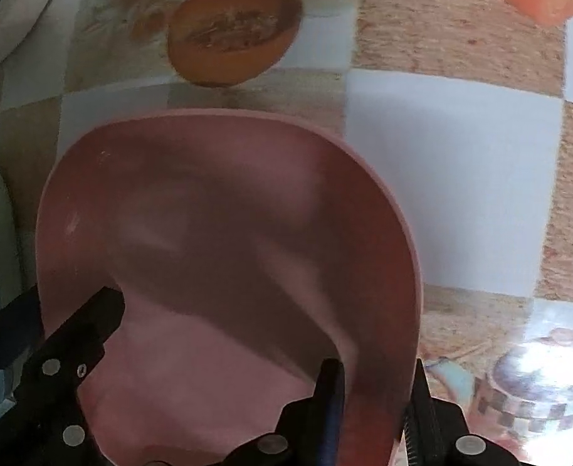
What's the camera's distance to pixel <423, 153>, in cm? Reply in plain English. Pixel <423, 153> is at a depth of 12.3 cm.
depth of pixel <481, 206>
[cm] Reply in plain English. Pixel <481, 206> sits 11.8 cm from the camera.
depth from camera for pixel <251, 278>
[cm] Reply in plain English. The z-distance from the camera to pixel <251, 278> is 13.5 cm.
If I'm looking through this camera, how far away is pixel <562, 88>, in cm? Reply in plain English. Pixel <562, 88> appears at a camera distance of 10.3 cm.
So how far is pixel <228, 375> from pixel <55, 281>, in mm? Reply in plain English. As the crow flies, pixel <228, 375> to pixel <55, 281> is 82 mm.
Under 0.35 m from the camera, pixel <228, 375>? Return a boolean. True
